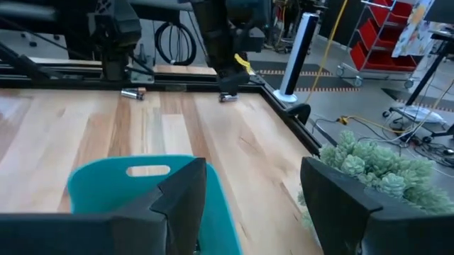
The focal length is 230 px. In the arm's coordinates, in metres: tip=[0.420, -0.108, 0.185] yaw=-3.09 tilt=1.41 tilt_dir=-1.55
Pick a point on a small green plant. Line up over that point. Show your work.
Small green plant: pixel (350, 156)
Where the gripper would land: below the picture
Error right in the picture ≈ 0.116 m
Error up in the picture ≈ 0.095 m
Picture right, in the arm's axes = (cos(yaw), sin(yaw)) = (cos(-3.09), sin(-3.09)) = (-0.999, -0.052)
Picture up, in the arm's axes = (-sin(yaw), cos(yaw)) = (0.052, -0.999)
Move = error right × picture right + error up × picture up = 0.116 × (-0.999, -0.052) + 0.095 × (0.052, -0.999) = (-0.111, -0.101) m
New position = tip + move = (0.420, -0.108) + (-0.111, -0.101) = (0.309, -0.209) m
Distance to move = √((-0.111)² + (-0.101)²) = 0.150 m
Lined up before the move (within 0.02 m)? 0.150 ≥ 0.02, so no
